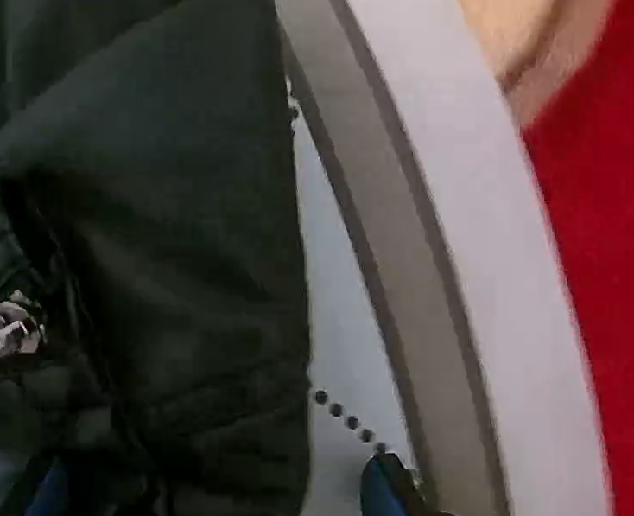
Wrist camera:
Along the camera's viewing axis, pixel (263, 166) is 0.096 m out.
The segment joining pixel (155, 98) and pixel (210, 375) has a length of 0.053 m.
Looking through the camera, pixel (569, 469) is about 0.108 m away.
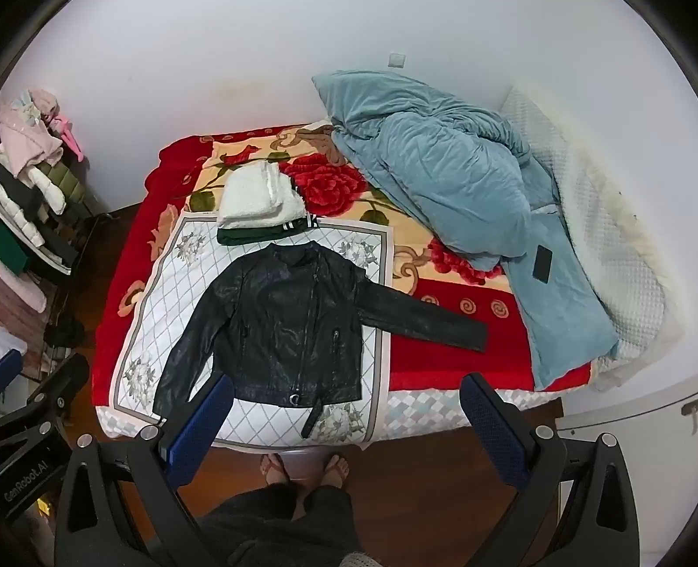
Along the camera's viewing axis, pixel (245, 368) is 0.687 m out.
The segment joining pixel (197, 282) and pixel (333, 405) has a length of 0.608 m.
Looking through the camera, pixel (333, 405) is about 0.663 m away.
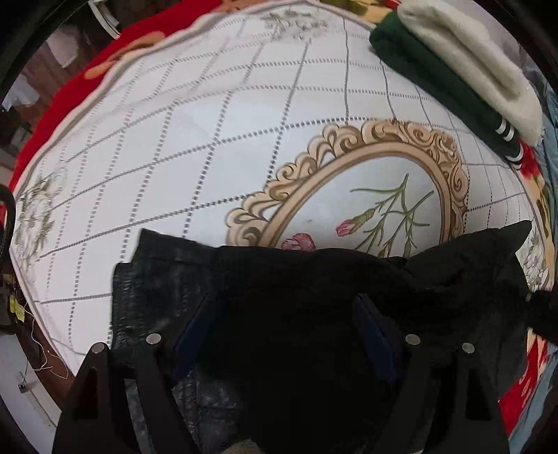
Along the camera's viewing axis, pixel (379, 149) is 0.222 m out.
The segment joining pixel (379, 149) and pixel (216, 136) has a length of 0.190 m.
Looking through the camera, pixel (104, 167) is about 0.198 m away.
